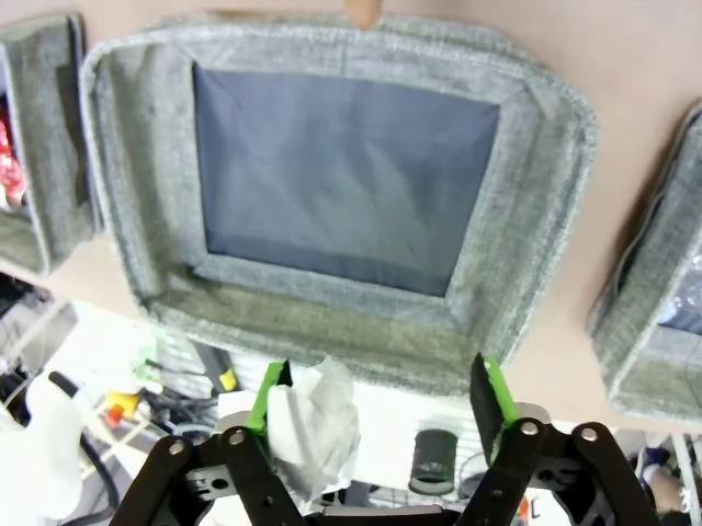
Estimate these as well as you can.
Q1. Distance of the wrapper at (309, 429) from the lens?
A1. 109 mm

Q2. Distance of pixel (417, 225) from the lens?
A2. 283 mm

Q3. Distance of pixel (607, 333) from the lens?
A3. 264 mm

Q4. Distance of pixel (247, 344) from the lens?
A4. 294 mm

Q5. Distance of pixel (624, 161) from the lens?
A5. 222 mm

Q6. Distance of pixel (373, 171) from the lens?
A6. 267 mm

